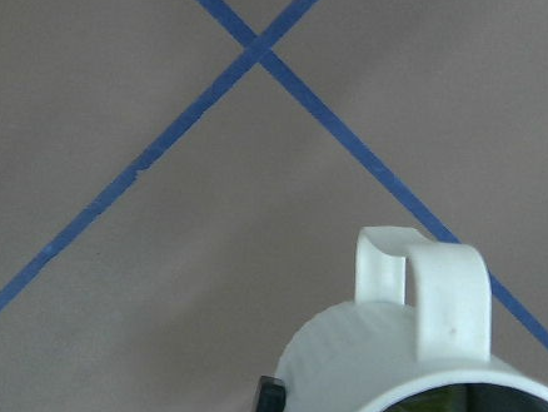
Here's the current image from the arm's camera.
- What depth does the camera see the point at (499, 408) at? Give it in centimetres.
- Approximately 19.2 cm.
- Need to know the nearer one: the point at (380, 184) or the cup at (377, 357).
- The cup at (377, 357).
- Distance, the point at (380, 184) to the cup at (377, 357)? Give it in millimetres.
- Approximately 226 mm.
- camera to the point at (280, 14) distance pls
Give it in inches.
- Approximately 12.3 in.
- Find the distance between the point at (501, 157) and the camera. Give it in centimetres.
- Approximately 37.1 cm.
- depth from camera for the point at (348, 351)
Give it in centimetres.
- Approximately 16.6 cm.
